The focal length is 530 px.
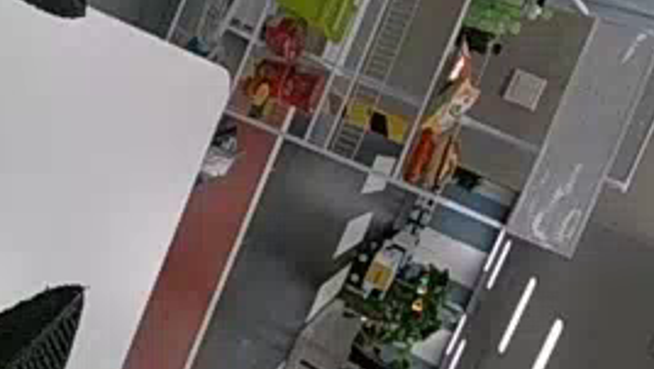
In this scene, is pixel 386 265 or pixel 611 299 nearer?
pixel 611 299

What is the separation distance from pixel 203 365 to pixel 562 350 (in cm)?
394.7

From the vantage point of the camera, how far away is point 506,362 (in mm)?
7957

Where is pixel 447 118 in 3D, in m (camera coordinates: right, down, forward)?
(0.329, -0.183, 1.470)

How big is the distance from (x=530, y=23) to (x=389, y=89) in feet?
2.259

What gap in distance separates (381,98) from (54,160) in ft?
6.280

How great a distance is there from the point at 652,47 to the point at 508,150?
0.646m

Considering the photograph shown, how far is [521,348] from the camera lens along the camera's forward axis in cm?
753.4

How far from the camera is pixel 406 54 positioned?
7.337 feet

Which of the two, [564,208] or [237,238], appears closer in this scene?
[564,208]

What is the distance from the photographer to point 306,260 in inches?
214.40

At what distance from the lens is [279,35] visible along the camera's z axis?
5.130 ft

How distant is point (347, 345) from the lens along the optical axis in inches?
386.00

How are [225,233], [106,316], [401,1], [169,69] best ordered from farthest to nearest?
1. [225,233]
2. [401,1]
3. [106,316]
4. [169,69]

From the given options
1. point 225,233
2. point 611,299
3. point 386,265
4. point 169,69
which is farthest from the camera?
point 386,265

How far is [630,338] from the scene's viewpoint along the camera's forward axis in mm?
4334

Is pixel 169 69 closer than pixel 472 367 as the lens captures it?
Yes

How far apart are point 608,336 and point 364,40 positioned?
391.2 centimetres

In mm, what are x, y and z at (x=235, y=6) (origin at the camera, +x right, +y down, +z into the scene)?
(-326, -631, 1818)

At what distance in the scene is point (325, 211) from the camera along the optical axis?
539.2 centimetres

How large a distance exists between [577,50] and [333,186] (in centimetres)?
335.0

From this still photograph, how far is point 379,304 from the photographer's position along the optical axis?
9281mm

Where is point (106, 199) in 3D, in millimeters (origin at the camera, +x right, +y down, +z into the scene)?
(-207, 14, 484)
